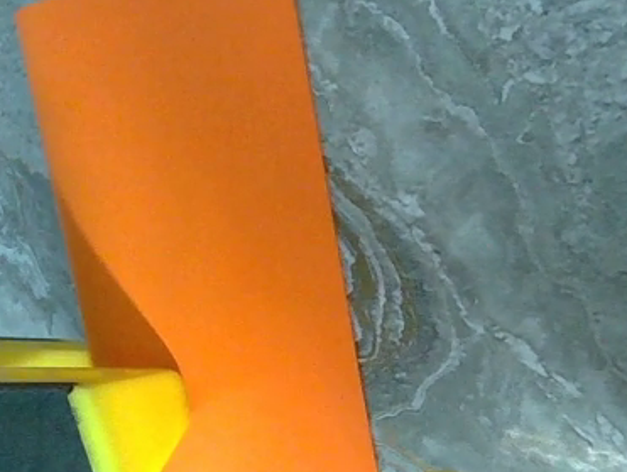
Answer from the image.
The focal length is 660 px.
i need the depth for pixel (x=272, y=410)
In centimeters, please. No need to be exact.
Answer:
16
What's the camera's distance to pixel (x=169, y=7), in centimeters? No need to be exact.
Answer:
16
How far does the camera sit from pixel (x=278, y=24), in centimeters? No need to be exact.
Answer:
14
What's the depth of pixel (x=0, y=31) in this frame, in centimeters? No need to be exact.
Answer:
24
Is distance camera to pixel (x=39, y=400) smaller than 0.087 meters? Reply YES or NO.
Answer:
NO
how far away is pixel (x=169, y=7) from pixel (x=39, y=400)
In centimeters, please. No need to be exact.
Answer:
9
